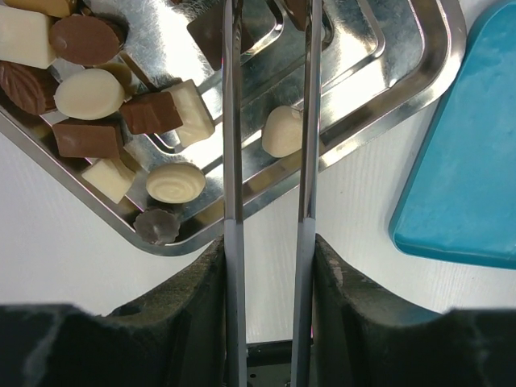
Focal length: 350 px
(1) Is the pointing axis of your fingers within 40 millimeters of the chocolate located at (87, 38)? True or false?
Solution: False
(2) Sideways move to line up with the metal tray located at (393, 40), please. Measure in millimeters. No need to be exact. Leave out the unit. Use signs: + is right.
Solution: 74
(3) What advance is still needed to bring the fingertips level with the metal tray (millimeters)? No need to be exact. Leave out the unit.
Solution: 123
